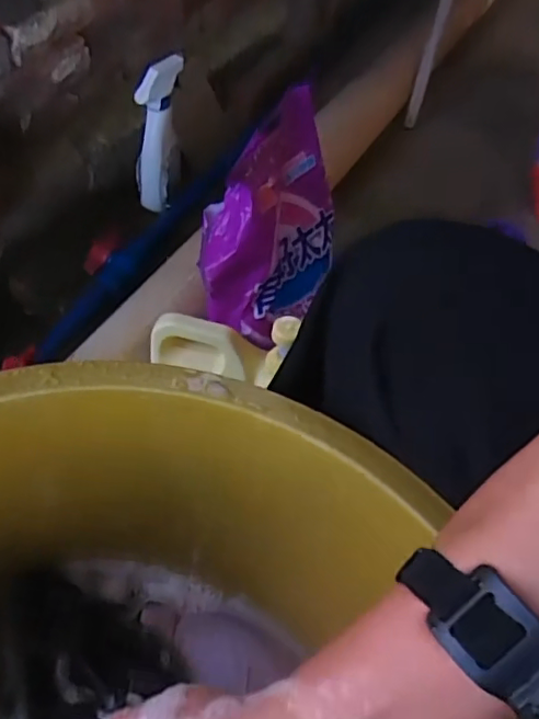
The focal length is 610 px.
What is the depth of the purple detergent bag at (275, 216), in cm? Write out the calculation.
Opposite edges: (315, 121), (208, 315)
True size ≈ 25.8 cm
Apparent size = √((315 − 208)² + (315 − 121)²) = 222 px
Distance from the camera = focal length × true size ÷ apparent size = 610 × 25.8 ÷ 222 = 70.9 cm
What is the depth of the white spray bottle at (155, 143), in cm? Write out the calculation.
Opposite edges: (167, 56), (148, 210)
True size ≈ 22.2 cm
Apparent size = √((167 − 148)² + (210 − 56)²) = 155 px
Distance from the camera = focal length × true size ÷ apparent size = 610 × 22.2 ÷ 155 = 87.4 cm
